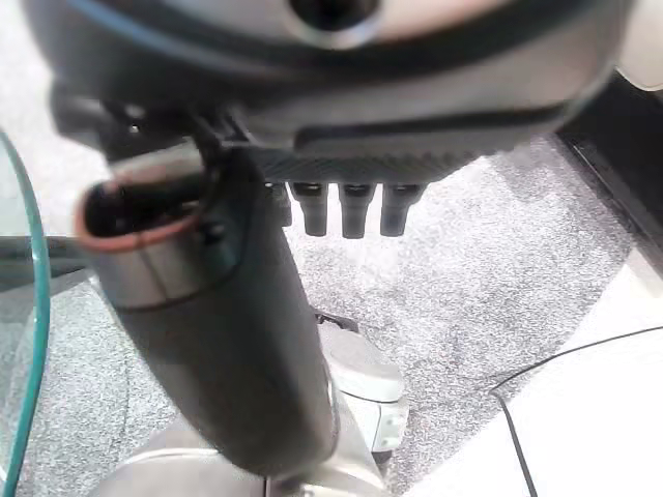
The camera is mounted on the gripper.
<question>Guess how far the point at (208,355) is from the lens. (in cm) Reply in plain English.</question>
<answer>The point at (208,355) sits 6.2 cm from the camera.</answer>
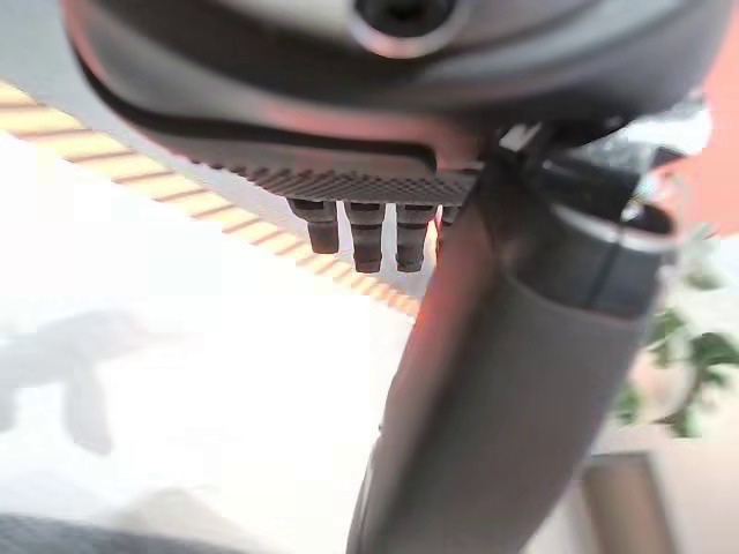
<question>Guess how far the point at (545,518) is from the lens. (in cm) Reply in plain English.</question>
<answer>The point at (545,518) sits 7.1 cm from the camera.</answer>
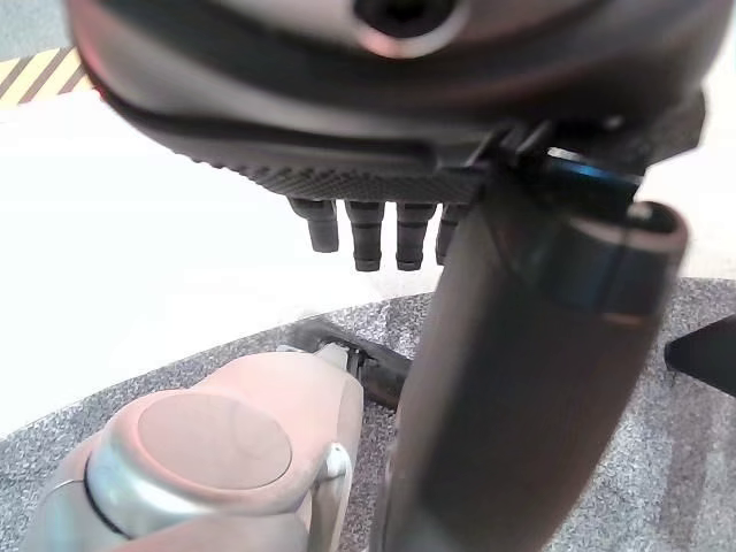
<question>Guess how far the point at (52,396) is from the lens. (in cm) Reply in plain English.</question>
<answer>The point at (52,396) sits 44.8 cm from the camera.</answer>
